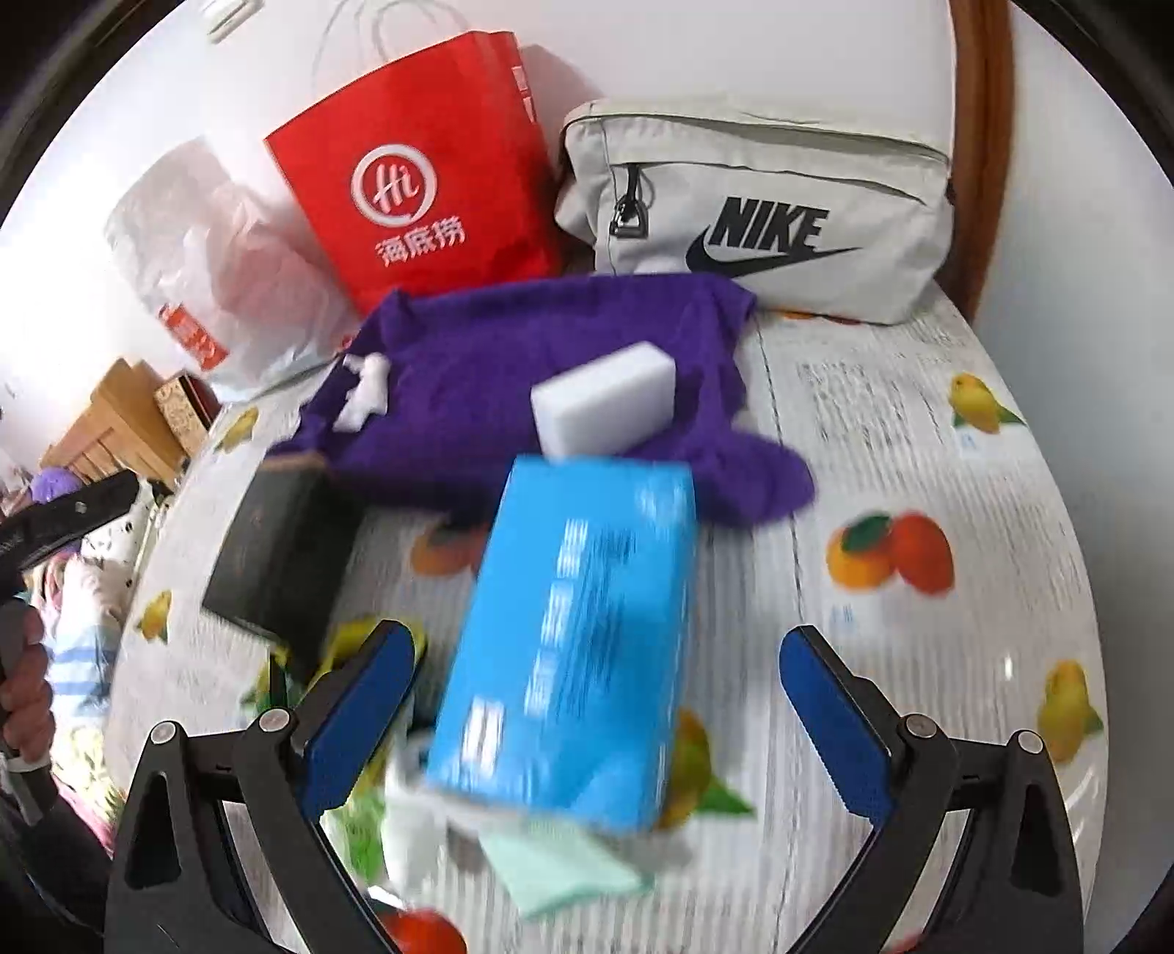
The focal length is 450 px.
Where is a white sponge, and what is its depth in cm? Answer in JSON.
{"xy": [605, 405], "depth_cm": 23.4}
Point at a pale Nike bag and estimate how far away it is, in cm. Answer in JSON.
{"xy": [821, 216], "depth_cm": 26.3}
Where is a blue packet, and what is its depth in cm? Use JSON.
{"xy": [564, 684], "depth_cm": 15.4}
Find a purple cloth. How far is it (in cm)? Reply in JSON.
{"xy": [467, 356], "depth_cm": 36.9}
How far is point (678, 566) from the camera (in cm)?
17.7
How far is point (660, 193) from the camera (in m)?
0.288
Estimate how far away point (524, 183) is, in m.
0.317
